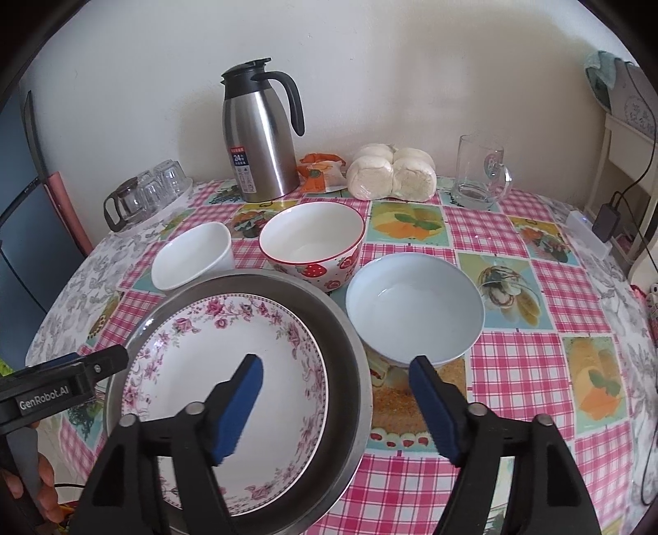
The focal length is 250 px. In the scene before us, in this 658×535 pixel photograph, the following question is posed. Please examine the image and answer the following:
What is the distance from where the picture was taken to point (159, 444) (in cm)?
5.5

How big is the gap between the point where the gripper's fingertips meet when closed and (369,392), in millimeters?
33

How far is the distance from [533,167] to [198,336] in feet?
2.310

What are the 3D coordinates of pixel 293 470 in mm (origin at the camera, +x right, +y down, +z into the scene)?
(-24, 104, 118)

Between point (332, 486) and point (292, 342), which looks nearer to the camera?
point (332, 486)

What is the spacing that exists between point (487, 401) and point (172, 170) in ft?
2.482

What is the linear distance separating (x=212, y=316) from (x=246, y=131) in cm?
33.1

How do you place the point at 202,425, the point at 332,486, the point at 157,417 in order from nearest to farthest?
the point at 202,425 → the point at 332,486 → the point at 157,417

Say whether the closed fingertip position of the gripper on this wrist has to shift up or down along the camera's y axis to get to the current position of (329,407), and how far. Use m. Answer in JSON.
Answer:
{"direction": "down", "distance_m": 0.033}

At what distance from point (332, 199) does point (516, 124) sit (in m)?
0.451

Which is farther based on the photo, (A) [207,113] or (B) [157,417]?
(A) [207,113]

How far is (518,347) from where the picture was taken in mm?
201

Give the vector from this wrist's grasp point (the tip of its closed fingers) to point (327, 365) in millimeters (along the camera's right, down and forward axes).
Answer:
(-5, 13, 31)

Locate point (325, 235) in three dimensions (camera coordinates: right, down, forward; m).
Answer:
(-0.011, -0.069, 0.313)

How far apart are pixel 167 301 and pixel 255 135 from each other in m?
0.315

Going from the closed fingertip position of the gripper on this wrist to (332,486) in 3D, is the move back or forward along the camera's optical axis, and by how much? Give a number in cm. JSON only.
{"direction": "back", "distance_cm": 2.5}

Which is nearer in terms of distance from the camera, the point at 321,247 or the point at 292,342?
the point at 292,342

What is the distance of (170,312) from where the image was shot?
0.668 ft

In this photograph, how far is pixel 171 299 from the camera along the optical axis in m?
0.216

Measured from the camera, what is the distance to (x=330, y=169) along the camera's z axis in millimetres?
418

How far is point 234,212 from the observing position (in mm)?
431

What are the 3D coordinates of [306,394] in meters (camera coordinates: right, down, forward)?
(-0.019, 0.071, 0.162)

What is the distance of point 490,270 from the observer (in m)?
0.274

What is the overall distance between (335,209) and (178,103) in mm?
604

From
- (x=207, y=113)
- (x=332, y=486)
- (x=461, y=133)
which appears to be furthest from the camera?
(x=207, y=113)

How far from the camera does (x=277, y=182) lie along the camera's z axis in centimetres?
43.4

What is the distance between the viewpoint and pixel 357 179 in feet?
1.227
